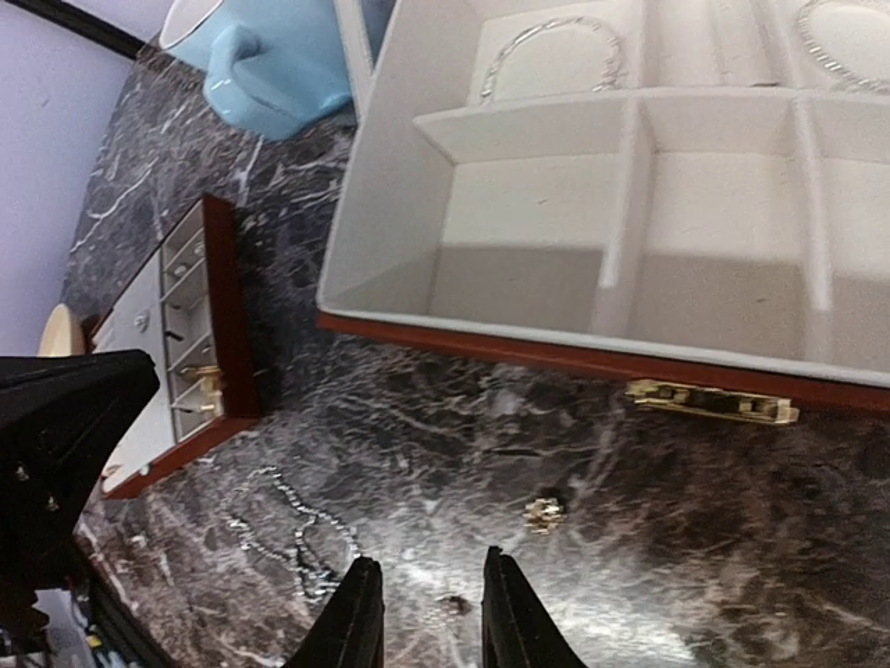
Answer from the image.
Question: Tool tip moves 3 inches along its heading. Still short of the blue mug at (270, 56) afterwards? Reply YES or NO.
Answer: YES

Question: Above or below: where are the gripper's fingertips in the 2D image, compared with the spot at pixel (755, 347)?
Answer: Below

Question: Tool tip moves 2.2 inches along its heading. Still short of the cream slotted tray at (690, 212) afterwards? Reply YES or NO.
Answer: YES

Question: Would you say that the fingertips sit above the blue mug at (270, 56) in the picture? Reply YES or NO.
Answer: NO

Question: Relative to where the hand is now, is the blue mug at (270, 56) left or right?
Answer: Left

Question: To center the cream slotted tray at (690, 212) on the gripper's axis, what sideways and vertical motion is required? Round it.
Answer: 9 centimeters to the right, then 6 centimeters up

